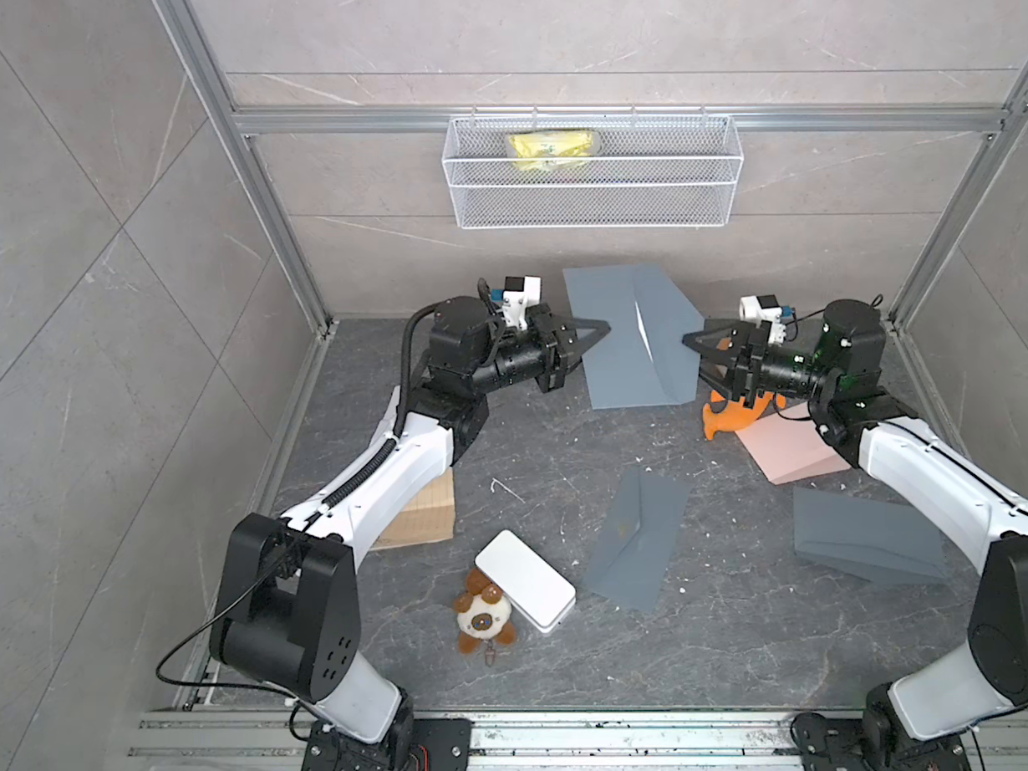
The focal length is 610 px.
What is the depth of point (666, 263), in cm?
117.2
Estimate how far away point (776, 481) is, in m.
0.990
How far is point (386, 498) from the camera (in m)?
0.528
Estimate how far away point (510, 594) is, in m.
0.831
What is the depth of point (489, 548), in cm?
86.9
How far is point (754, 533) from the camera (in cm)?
94.2
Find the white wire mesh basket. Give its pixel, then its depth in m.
(514, 171), 0.910 m
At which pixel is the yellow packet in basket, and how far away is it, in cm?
(536, 150), 85.4 cm
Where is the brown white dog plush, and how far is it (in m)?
(485, 610), 0.827 m
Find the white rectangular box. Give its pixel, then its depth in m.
(534, 587), 0.834 m
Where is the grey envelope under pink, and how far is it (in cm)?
(630, 560), 90.6 cm
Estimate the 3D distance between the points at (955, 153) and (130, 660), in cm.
140.9
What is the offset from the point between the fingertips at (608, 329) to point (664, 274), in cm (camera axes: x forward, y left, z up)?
4.8, -7.6, 7.6
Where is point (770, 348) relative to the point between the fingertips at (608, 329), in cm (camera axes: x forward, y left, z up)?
-3.1, -19.2, -2.4
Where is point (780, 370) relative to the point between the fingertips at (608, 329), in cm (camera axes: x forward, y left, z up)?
-4.7, -19.9, -5.1
